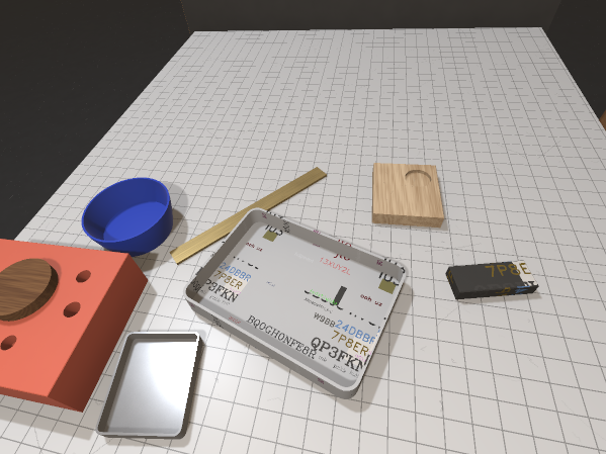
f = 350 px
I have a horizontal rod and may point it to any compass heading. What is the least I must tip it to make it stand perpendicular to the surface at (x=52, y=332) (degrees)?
90
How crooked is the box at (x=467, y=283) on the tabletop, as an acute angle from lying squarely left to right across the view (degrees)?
5
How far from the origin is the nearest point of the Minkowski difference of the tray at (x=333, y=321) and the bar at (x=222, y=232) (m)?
0.004
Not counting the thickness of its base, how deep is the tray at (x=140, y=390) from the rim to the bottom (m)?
0.010
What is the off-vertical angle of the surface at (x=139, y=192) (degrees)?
13
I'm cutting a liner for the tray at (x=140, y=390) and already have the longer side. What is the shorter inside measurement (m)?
0.059
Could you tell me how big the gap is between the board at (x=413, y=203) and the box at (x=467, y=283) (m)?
0.052
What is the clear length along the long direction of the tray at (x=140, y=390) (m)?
0.070
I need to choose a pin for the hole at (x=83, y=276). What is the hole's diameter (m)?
0.012
